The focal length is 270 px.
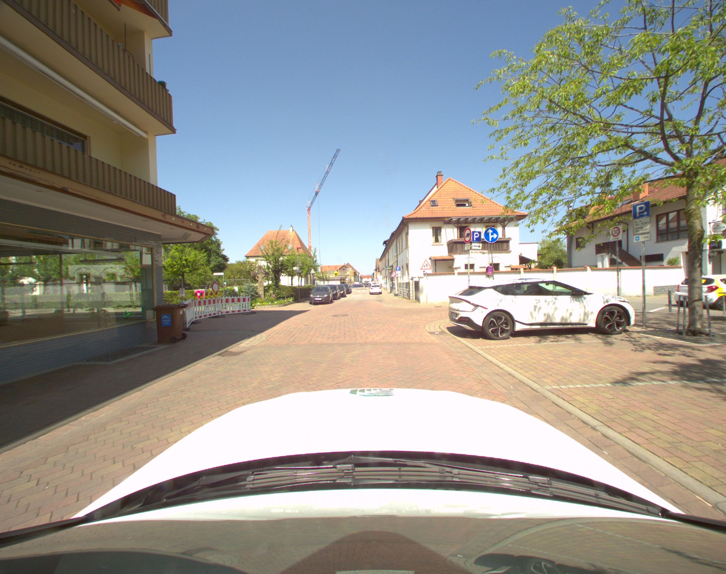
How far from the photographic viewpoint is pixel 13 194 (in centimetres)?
458

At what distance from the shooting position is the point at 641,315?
32.0ft

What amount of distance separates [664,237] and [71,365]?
3430 cm

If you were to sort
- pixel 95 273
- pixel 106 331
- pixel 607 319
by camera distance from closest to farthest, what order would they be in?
1. pixel 106 331
2. pixel 607 319
3. pixel 95 273

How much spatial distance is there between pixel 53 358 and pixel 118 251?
400cm

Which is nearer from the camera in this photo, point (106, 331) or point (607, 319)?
point (106, 331)

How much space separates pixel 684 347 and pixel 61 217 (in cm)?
1285

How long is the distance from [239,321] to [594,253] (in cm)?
3335

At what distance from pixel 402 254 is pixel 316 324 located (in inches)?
727

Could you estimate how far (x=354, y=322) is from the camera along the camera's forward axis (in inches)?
424

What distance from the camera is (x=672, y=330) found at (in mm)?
6825

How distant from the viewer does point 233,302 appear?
50.6 ft

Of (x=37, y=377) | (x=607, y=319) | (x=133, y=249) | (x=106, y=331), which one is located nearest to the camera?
(x=37, y=377)

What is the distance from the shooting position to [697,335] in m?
6.14

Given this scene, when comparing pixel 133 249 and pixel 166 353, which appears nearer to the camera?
pixel 166 353

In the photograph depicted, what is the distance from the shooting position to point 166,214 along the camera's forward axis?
6.47m

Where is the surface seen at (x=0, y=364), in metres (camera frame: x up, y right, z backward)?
(-1.31, -6.18, -4.57)

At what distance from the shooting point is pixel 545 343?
20.8ft

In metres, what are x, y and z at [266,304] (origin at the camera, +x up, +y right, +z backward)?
(-1.33, -7.12, -19.11)

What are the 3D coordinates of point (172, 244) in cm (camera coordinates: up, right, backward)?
(145, -699, -972)

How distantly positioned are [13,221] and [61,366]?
2767 millimetres

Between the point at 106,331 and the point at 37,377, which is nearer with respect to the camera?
the point at 37,377

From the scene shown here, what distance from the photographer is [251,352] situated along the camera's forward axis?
6.56 m
